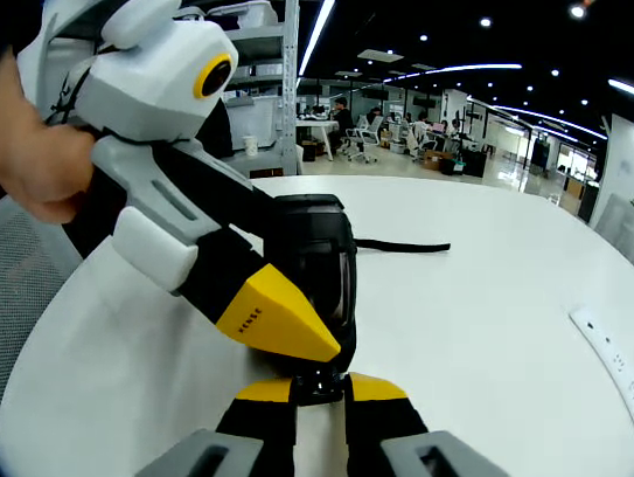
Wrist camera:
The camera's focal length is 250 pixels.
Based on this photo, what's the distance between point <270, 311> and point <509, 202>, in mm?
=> About 597 mm.
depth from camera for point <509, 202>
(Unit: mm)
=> About 443 mm.
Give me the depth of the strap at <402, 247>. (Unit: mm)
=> About 244 mm.
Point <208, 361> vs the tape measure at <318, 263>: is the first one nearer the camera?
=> No.
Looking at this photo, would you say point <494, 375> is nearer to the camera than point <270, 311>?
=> No.
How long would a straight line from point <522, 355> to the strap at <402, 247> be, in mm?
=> About 159 mm.
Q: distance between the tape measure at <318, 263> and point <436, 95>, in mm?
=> About 6785 mm.
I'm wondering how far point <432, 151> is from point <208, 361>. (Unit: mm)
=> About 4827 mm.
